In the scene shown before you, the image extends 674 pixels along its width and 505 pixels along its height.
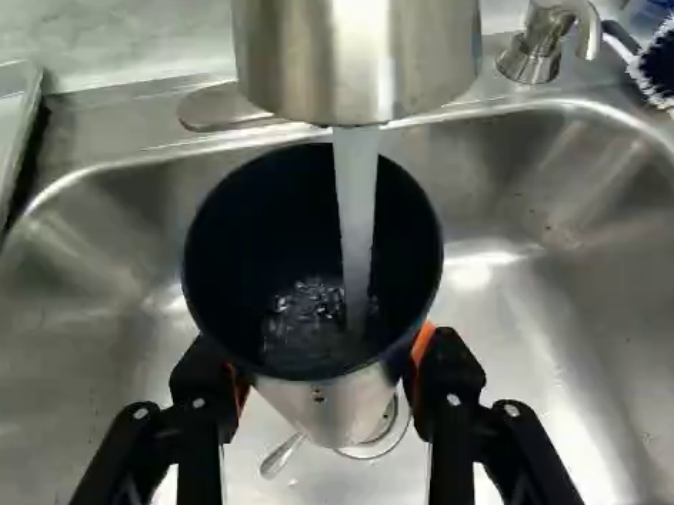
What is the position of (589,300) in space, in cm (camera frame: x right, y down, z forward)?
(24.5, 4.7, 33.9)

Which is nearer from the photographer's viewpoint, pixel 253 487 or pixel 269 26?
pixel 269 26

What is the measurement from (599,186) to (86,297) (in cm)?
47.8

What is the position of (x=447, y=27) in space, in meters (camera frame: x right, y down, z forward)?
(0.019, -0.040, 0.060)

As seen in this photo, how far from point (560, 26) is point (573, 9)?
0.075 feet

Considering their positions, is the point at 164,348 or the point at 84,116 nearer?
the point at 84,116

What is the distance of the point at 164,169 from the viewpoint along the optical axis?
0.952 feet

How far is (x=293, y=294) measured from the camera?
16.7cm

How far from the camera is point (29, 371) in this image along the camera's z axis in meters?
0.236

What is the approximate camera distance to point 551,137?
1.000ft

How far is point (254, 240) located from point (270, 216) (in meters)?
0.012

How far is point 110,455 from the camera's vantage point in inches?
3.94

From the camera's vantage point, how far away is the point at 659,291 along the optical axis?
0.274 metres

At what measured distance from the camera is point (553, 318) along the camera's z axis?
1.241ft

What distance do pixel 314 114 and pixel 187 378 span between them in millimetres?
102

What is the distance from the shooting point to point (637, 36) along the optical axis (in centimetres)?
33.0

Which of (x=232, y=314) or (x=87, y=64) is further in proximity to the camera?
(x=87, y=64)

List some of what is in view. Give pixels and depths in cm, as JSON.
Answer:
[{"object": "soap dispenser", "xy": [546, 30], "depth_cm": 27.6}, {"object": "sink", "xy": [581, 281], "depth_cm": 34.2}, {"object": "faucet", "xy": [353, 16], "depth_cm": 5.5}, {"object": "cup", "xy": [389, 360], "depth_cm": 9.3}]
